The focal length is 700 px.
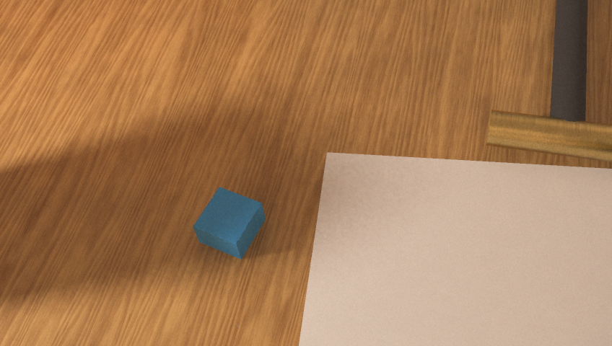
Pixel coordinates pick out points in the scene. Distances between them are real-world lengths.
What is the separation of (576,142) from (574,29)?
0.108m

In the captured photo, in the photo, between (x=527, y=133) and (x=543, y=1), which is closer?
(x=527, y=133)

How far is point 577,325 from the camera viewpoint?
43.6 cm

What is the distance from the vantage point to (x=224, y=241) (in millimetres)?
474

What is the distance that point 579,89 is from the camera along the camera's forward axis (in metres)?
0.512

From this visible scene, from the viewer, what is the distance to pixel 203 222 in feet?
1.572

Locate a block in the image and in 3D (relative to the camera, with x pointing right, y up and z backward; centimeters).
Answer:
(229, 223), at (-5.2, -3.4, -47.7)

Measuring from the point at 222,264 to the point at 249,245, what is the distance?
0.89 inches

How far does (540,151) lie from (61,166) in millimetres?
361

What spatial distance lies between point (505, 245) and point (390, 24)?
0.231 m

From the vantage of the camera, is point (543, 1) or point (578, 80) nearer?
point (578, 80)

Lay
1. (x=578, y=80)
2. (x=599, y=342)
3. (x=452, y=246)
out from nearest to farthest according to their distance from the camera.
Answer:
(x=599, y=342) < (x=452, y=246) < (x=578, y=80)

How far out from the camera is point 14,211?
0.525 metres

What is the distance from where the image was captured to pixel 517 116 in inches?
19.70

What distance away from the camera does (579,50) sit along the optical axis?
53.4cm

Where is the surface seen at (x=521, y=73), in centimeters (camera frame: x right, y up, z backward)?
(17.2, 7.9, -56.1)

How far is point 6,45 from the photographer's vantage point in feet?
2.071

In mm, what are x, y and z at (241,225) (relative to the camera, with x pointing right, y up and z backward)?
(-44, -36, -475)
